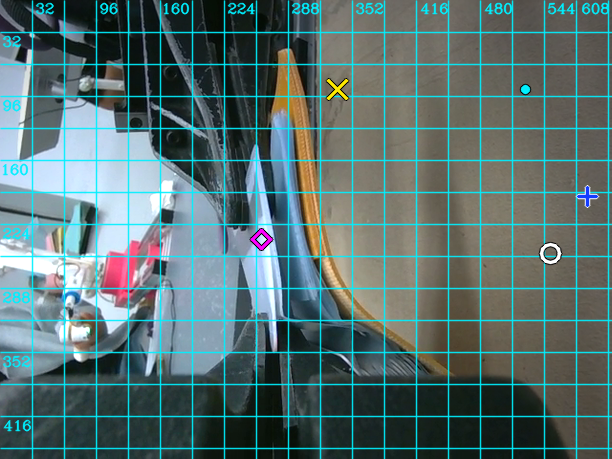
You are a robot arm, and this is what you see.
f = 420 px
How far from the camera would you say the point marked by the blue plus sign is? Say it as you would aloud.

Sixteen centimetres.

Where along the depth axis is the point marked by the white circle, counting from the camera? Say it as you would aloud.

Sixteen centimetres.

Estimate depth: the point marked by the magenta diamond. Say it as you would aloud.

Thirteen centimetres.

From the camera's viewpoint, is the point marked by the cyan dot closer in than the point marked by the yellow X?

Yes.

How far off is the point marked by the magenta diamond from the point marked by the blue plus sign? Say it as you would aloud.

Twelve centimetres.

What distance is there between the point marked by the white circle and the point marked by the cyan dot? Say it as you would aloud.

Seven centimetres.

